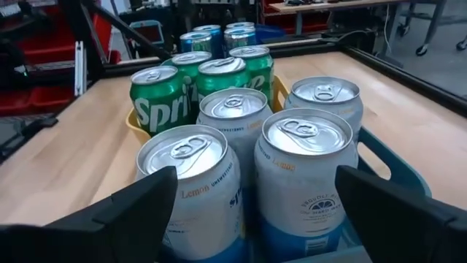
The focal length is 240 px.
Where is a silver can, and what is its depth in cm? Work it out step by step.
Position in the image: (326, 93)
Opposite edges: (294, 83), (362, 116)
Apparent size = sqrt((362 - 294)^2 + (116 - 83)^2) = 76 px
Physical size ≈ 6.1 cm
Distance from the camera = focal length * physical size / apparent size = 240 * 6.1 / 76 = 19.3 cm
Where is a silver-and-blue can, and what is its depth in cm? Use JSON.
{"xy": [213, 28], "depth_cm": 41.0}
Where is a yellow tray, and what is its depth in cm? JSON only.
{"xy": [281, 92], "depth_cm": 33.2}
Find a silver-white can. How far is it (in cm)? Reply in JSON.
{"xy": [236, 110], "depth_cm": 18.1}
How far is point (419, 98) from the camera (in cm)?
41.9
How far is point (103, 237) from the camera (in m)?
0.057
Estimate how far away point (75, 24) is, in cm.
60.0
